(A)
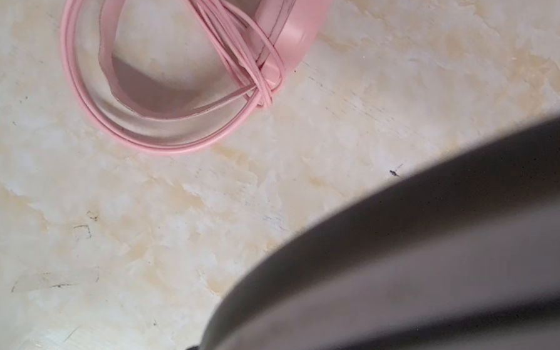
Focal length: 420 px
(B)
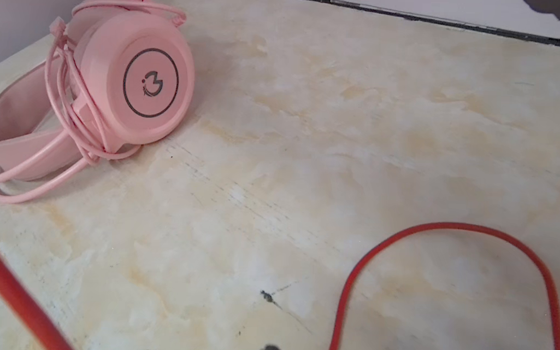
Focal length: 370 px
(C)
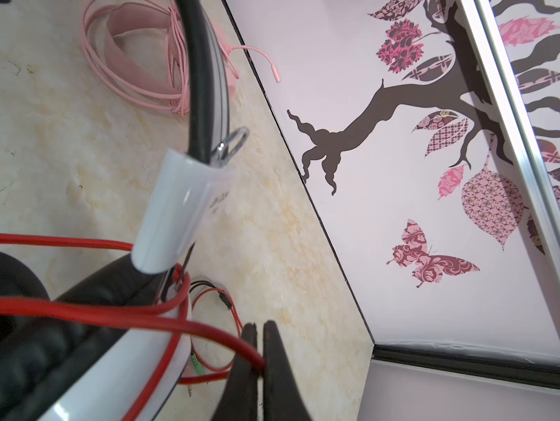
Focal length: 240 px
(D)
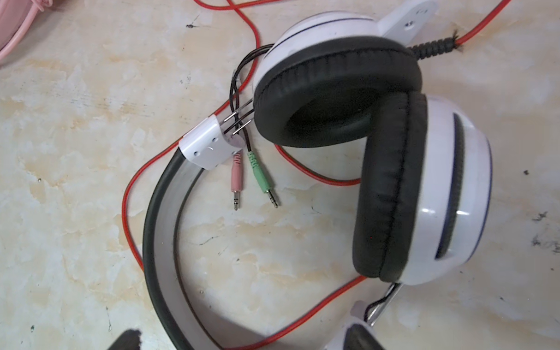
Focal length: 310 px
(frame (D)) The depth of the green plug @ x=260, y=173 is 247 mm.
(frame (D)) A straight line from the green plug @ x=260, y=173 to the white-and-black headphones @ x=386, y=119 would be 116 mm long.
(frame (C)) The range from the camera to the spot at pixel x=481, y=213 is 546 mm.
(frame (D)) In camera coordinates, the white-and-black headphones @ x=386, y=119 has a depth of 155 mm.
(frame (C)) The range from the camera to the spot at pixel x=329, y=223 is 731 mm.
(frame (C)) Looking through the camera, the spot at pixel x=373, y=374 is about 747 mm away.
